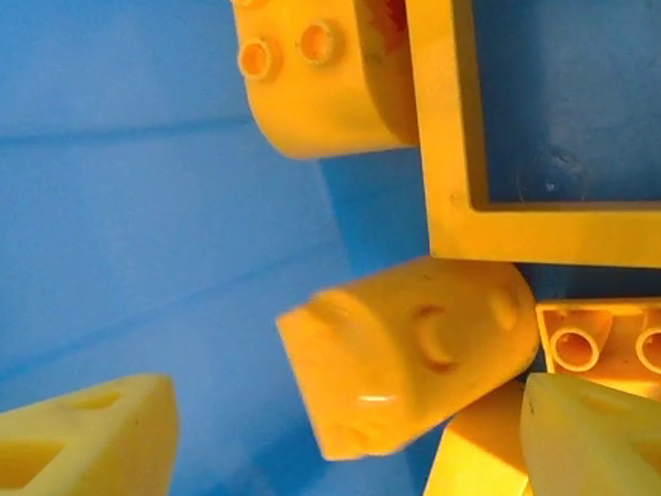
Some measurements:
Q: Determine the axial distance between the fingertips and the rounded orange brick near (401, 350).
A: around 17 mm
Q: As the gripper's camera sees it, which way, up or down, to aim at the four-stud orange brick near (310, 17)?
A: up
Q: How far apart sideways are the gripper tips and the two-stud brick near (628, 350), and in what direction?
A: right: 55 mm
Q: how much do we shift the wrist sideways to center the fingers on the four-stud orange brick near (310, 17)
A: left: 8 mm
